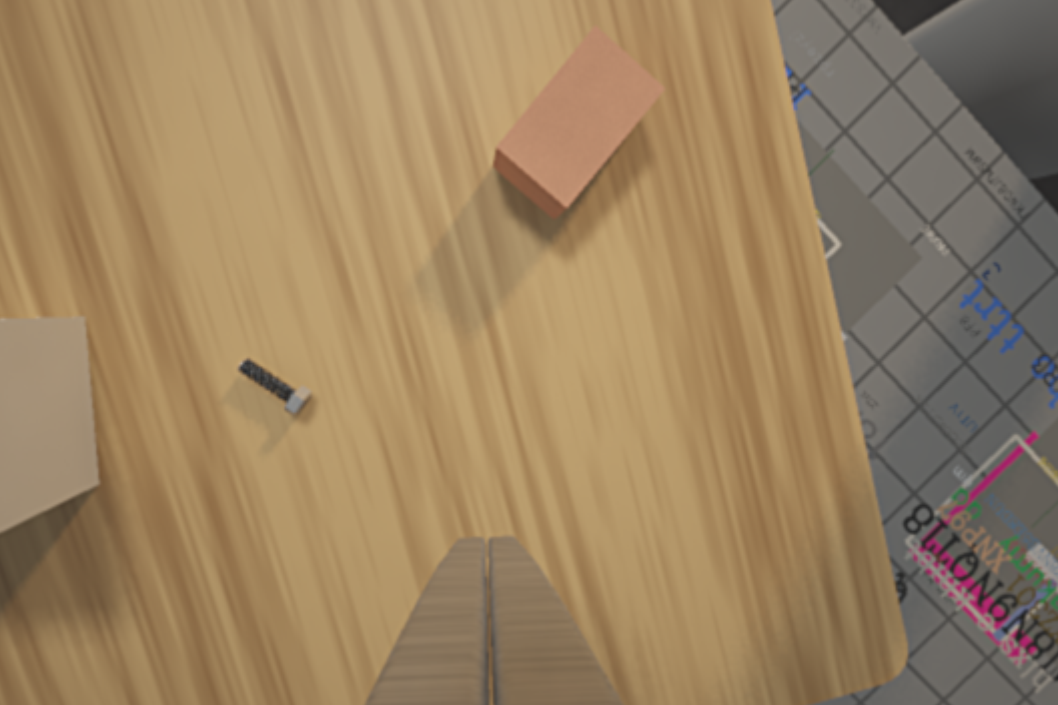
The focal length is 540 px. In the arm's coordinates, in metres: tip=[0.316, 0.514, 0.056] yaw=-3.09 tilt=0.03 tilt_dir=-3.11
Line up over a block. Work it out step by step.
Block: pixel (576, 123)
Going straight down, the gripper lands at: (482, 502)
Gap right in the picture ≈ 0.031 m
Gap up in the picture ≈ 0.125 m
Picture right, in the arm's axes = (cos(yaw), sin(yaw)) = (cos(-3.09), sin(-3.09)) = (-0.999, -0.052)
Picture up, in the arm's axes = (-sin(yaw), cos(yaw)) = (0.052, -0.999)
Move = gap right × picture right + gap up × picture up = 0.031 × (-0.999, -0.052) + 0.125 × (0.052, -0.999) = (-0.024, -0.126) m
Goal = tip + move = (0.316, 0.514) + (-0.024, -0.126) = (0.292, 0.388) m
Distance to move = √((-0.024)² + (-0.126)²) = 0.128 m
Lined up to begin with (within 0.02 m)? 0.128 ≥ 0.02, so no
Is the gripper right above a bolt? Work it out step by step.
Bolt: pixel (275, 387)
Going straight down, the gripper lands at: (482, 502)
Gap right in the picture ≈ -0.068 m
Gap up in the picture ≈ 0.045 m
Picture right, in the arm's axes = (cos(yaw), sin(yaw)) = (cos(-3.09), sin(-3.09)) = (-0.999, -0.052)
Picture up, in the arm's axes = (-sin(yaw), cos(yaw)) = (0.052, -0.999)
Move = gap right × picture right + gap up × picture up = -0.068 × (-0.999, -0.052) + 0.045 × (0.052, -0.999) = (0.070, -0.041) m
Goal = tip + move = (0.316, 0.514) + (0.070, -0.041) = (0.386, 0.473) m
Distance to move = √(0.070² + (-0.041)²) = 0.081 m
Lined up (within 0.02 m)? 0.081 ≥ 0.02, so no
